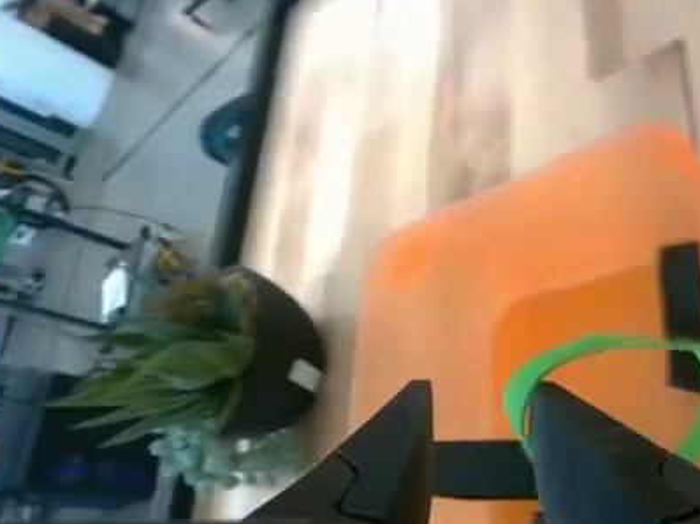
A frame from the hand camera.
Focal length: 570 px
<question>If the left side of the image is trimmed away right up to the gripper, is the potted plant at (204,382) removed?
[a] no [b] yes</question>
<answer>[b] yes</answer>
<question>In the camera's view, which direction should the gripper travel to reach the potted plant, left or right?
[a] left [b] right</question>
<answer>[a] left</answer>
